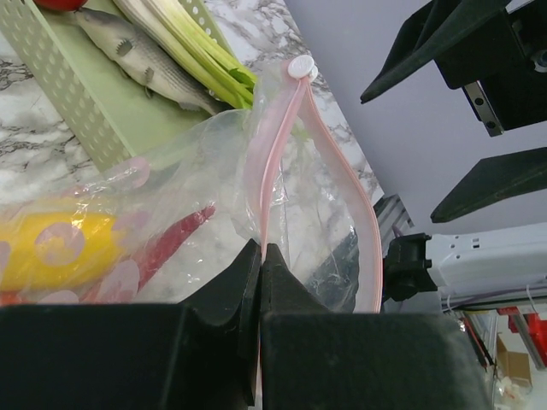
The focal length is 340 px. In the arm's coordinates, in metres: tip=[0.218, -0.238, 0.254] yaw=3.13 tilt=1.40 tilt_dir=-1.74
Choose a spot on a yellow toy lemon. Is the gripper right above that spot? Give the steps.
Yellow toy lemon: at (52, 249)
Spot straight below the gripper: (96, 315)
Offset right in the picture: about -0.056 m
Offset up in the picture: about 0.032 m
Picture right, in the arm's axes = (cos(yaw), sin(yaw)) = (cos(3.13), sin(3.13)) = (-1.000, 0.012)
Picture up, in the arm's axes = (-sin(yaw), cos(yaw)) = (-0.012, -1.000)
Move = offset right * picture right + offset up * picture up = -0.056 * (-1.000, 0.012) + 0.032 * (-0.012, -1.000) = (0.056, -0.033) m
Goal = tip + move = (0.218, -0.238) + (0.056, -0.033) = (0.274, -0.271) m
Length of the move = sqrt(0.056^2 + (-0.033)^2) = 0.065 m
Lined up (within 0.02 m)? 0.065 >= 0.02, so no
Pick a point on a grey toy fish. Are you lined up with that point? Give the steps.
Grey toy fish: at (126, 44)
Spot straight below the gripper: (96, 315)
Offset right in the picture: about -0.048 m (measured parallel to the ground, though from here the point appears right of the landing spot)
Offset up in the picture: about 0.278 m
Picture right, in the arm's axes = (cos(yaw), sin(yaw)) = (cos(3.13), sin(3.13)) = (-1.000, 0.012)
Picture up, in the arm's axes = (-sin(yaw), cos(yaw)) = (-0.012, -1.000)
Move = offset right * picture right + offset up * picture up = -0.048 * (-1.000, 0.012) + 0.278 * (-0.012, -1.000) = (0.045, -0.279) m
Goal = tip + move = (0.218, -0.238) + (0.045, -0.279) = (0.263, -0.517) m
Length of the move = sqrt(0.045^2 + (-0.279)^2) = 0.283 m
Lined up (within 0.02 m)? 0.283 >= 0.02, so no
